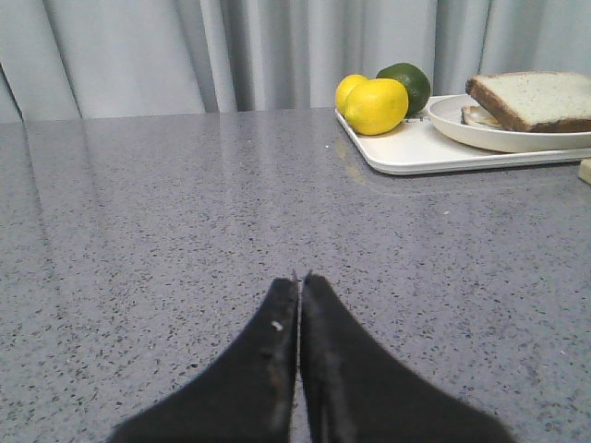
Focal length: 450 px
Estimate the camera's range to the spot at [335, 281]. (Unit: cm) Around 27cm.
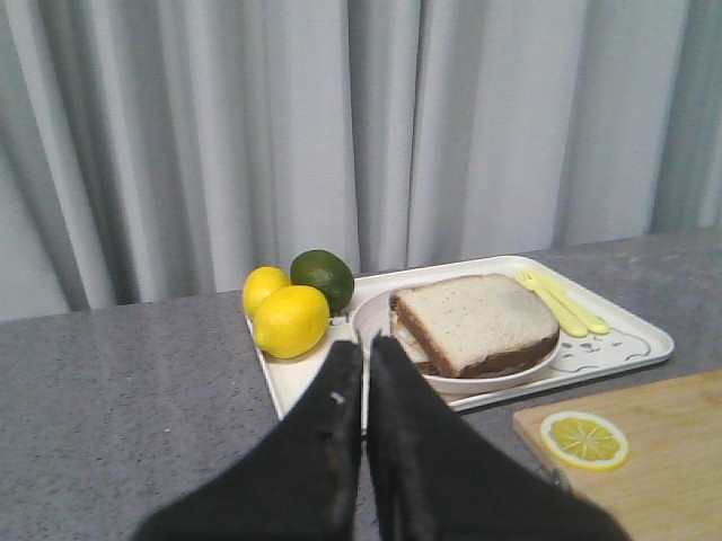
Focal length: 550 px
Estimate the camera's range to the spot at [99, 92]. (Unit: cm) Around 61cm.
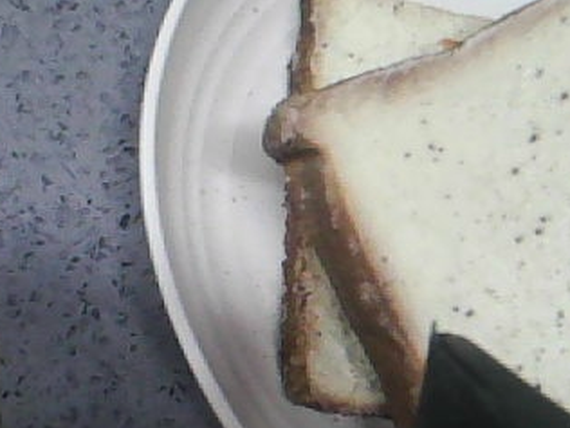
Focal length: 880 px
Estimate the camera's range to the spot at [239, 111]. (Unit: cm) Around 22cm.
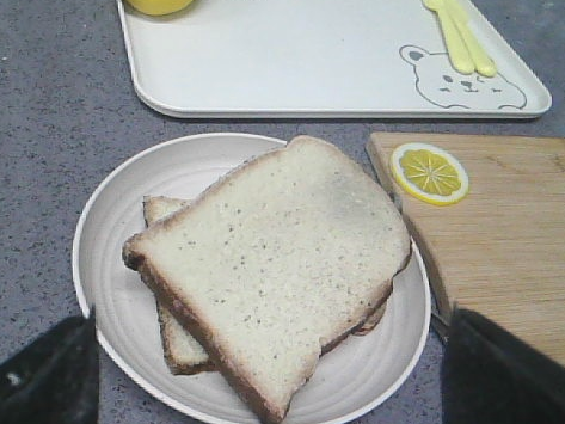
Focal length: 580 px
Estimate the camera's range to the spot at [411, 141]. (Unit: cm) Around 45cm.
